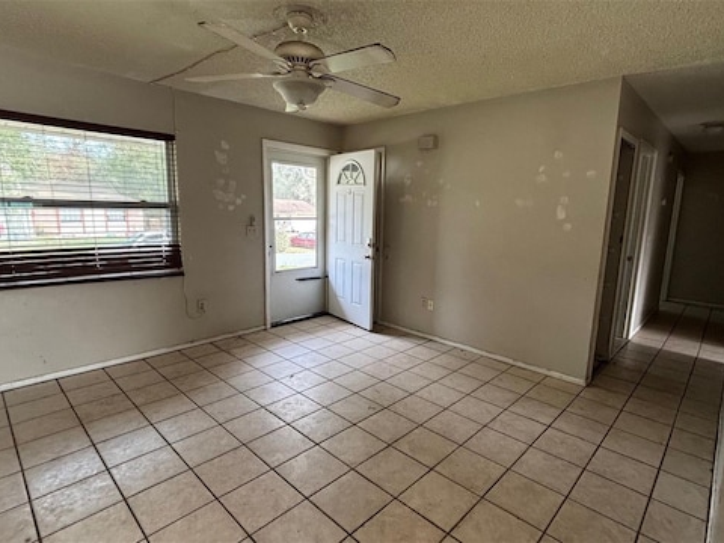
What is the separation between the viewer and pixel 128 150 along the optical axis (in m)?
3.29

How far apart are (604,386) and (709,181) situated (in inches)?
175

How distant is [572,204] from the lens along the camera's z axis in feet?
9.63

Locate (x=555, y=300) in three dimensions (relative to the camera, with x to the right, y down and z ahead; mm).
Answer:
(1576, 237, 3103)

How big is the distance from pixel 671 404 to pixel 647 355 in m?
1.07

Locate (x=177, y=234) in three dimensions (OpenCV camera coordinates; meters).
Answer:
(-1.64, -0.33, 3.61)

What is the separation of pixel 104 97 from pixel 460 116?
114 inches

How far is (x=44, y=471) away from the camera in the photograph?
2102mm

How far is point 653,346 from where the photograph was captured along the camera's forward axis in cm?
390

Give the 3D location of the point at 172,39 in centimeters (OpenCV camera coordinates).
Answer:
(-112, -138, 240)

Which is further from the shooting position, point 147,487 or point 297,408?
point 297,408

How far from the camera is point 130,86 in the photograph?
3.20 m

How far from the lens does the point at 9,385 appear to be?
2.96 m

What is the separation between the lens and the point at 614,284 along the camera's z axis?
347 cm

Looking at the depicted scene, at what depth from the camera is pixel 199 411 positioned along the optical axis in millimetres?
2678

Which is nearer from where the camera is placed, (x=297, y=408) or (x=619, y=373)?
(x=297, y=408)

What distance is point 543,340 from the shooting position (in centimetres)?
321

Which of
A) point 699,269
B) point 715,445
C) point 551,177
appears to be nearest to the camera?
point 715,445

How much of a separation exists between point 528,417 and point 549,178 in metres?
1.81

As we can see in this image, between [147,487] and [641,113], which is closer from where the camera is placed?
[147,487]

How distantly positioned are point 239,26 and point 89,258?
7.15 ft

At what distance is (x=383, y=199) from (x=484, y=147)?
50.7 inches

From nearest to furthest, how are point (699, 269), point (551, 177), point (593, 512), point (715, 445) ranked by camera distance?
1. point (593, 512)
2. point (715, 445)
3. point (551, 177)
4. point (699, 269)
